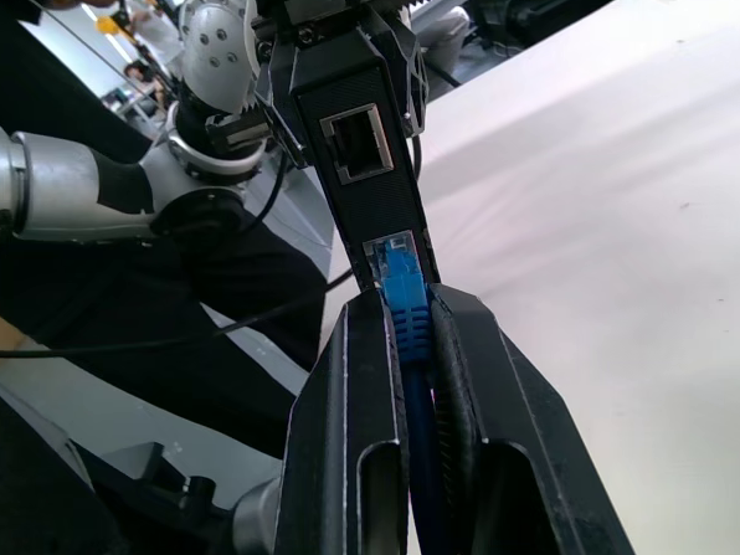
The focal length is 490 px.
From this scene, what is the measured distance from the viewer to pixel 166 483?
0.601 meters

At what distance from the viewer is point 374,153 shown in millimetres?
114

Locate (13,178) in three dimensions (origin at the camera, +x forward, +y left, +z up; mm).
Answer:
(266, 197, 55)

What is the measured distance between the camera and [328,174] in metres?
0.115

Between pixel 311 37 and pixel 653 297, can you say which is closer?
pixel 311 37

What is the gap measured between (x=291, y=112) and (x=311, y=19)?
1.46 inches

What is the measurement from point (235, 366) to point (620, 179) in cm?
68.1

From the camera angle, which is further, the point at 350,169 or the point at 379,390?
the point at 350,169

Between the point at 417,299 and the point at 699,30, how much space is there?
0.422 metres

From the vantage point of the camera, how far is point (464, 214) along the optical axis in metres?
0.380

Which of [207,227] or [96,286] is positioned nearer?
[207,227]

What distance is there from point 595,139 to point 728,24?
133 millimetres

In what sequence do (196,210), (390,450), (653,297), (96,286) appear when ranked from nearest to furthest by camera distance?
(390,450), (653,297), (196,210), (96,286)

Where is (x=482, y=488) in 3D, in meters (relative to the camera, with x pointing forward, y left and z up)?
(0.061, -0.014, -0.026)

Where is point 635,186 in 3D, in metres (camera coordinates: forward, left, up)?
(0.297, -0.160, 0.055)

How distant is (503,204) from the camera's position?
36.1cm

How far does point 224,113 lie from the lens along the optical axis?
29.4cm

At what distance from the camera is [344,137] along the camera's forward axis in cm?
11.3

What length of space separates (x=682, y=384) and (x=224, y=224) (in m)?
0.280

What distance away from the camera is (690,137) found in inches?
11.69

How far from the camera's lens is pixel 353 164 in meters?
0.115

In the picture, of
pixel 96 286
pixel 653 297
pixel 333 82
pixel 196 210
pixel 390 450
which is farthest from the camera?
pixel 96 286
